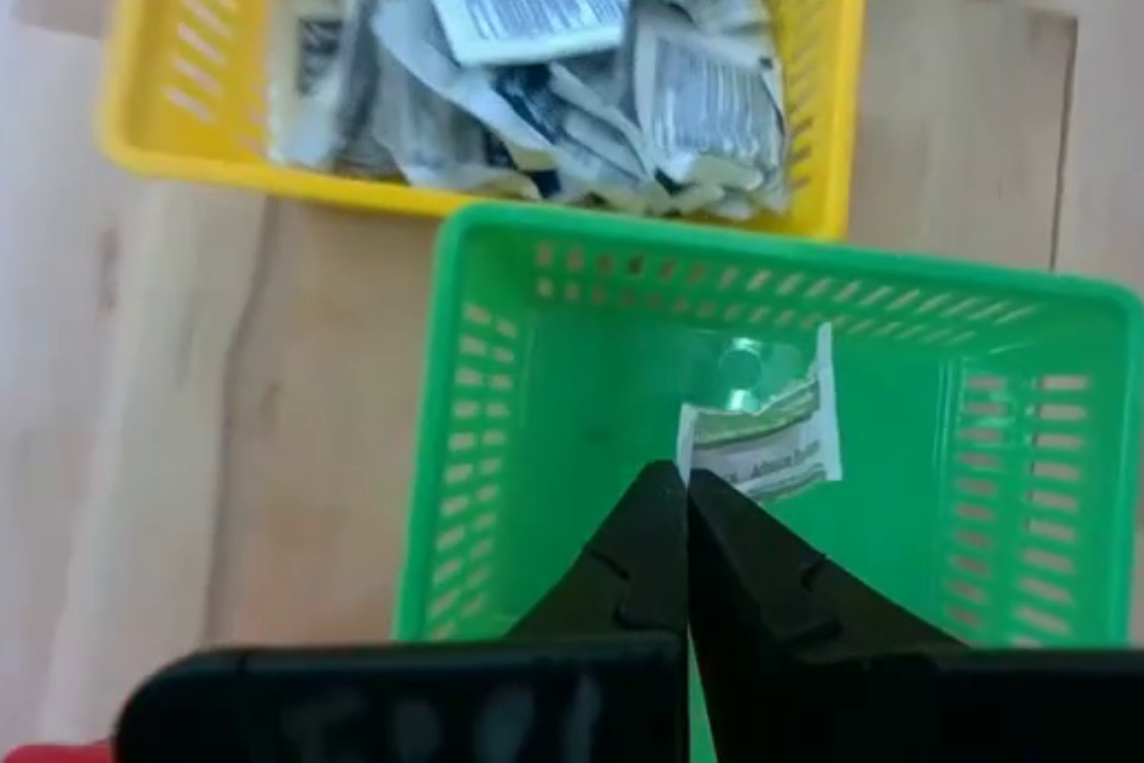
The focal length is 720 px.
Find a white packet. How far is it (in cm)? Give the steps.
Pixel: (523, 14)
Endpoints: (441, 17), (627, 17)
Size in the image = 627 - 441 = 186 px
Real size ≈ 3.9 cm
Distance from the camera = focal length · real size / size in the image = 720 · 3.9 / 186 = 15.1 cm
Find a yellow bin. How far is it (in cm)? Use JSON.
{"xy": [186, 78], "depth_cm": 15.9}
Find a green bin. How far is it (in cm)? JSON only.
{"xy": [611, 318], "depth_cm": 20.0}
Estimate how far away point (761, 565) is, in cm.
7.4
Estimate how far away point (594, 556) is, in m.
0.08
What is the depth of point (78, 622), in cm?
18.7
